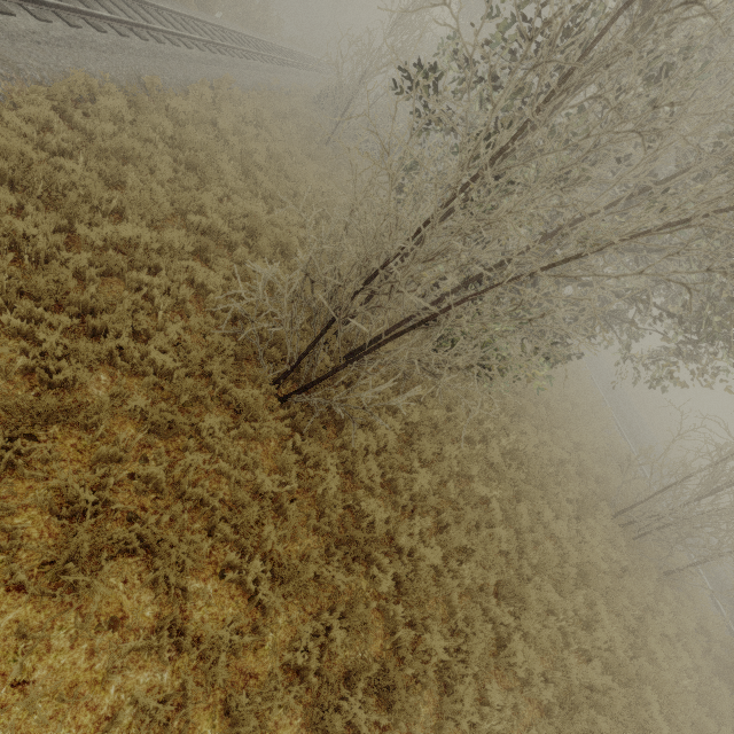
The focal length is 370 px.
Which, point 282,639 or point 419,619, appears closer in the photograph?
point 282,639

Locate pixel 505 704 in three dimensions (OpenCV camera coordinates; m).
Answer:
(2.19, 5.35, 5.81)

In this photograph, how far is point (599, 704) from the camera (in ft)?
23.1

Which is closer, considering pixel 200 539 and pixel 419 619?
pixel 200 539

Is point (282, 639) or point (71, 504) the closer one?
point (71, 504)

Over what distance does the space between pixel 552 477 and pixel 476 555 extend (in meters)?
5.25

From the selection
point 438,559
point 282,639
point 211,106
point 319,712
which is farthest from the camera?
point 211,106

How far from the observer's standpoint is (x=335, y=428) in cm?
758

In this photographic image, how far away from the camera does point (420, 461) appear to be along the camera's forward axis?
341 inches

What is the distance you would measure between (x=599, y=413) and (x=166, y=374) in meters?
22.2

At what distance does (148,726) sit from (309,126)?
22017 mm

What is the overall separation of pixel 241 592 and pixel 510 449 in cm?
892

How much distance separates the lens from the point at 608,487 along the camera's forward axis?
1392 cm

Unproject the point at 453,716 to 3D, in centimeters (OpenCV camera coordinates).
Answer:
(120, 484, 509)

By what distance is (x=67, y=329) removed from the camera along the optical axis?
5219 mm

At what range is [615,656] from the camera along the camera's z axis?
26.7 feet

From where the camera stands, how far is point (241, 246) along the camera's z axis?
894 centimetres

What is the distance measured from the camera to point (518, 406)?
13297mm

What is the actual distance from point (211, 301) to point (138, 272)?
132 cm

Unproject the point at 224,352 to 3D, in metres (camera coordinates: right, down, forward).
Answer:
(-2.71, -0.27, 6.95)

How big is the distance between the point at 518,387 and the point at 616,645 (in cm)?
842

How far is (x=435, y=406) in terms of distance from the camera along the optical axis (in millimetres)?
9766

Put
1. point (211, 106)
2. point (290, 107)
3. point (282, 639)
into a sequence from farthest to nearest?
point (290, 107) → point (211, 106) → point (282, 639)
